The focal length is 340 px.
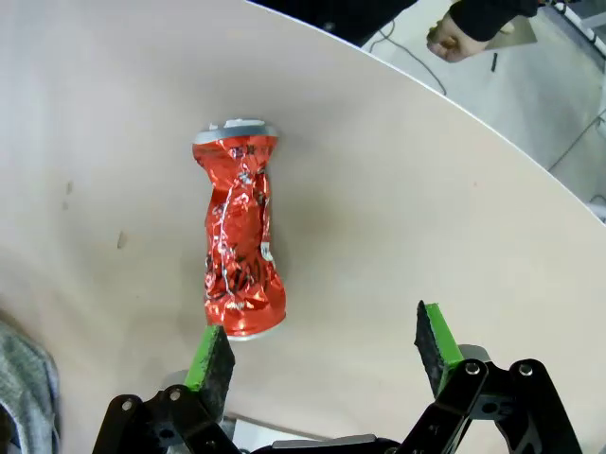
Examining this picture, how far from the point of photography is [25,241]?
0.209m

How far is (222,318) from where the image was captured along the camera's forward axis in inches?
7.41

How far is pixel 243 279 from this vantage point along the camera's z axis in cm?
18.9

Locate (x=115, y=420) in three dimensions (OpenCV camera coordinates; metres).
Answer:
(-0.055, 0.055, 0.079)

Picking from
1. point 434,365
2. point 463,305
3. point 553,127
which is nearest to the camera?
point 434,365

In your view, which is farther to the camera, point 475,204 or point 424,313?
point 475,204

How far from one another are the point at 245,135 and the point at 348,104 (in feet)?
0.285

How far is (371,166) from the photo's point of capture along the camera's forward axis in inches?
9.01

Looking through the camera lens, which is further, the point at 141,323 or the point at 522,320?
the point at 522,320

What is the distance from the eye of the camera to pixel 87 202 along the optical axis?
0.211 meters

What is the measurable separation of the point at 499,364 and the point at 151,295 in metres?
0.314

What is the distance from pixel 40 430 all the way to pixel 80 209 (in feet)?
0.683

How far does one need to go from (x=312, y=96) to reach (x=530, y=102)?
4.347 ft

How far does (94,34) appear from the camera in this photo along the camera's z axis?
0.612ft

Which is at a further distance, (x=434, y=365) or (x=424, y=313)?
(x=424, y=313)

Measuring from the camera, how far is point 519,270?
26.0 cm

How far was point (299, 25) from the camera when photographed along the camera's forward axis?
8.07 inches

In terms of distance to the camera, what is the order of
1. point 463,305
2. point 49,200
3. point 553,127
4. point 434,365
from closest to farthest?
point 434,365 < point 49,200 < point 463,305 < point 553,127

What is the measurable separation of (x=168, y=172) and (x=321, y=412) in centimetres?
22.4

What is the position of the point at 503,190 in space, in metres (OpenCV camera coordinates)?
(0.161, -0.034, 0.244)

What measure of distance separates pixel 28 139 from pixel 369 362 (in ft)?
1.054

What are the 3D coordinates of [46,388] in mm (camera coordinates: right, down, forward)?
(-226, 137, 218)

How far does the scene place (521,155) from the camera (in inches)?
9.48
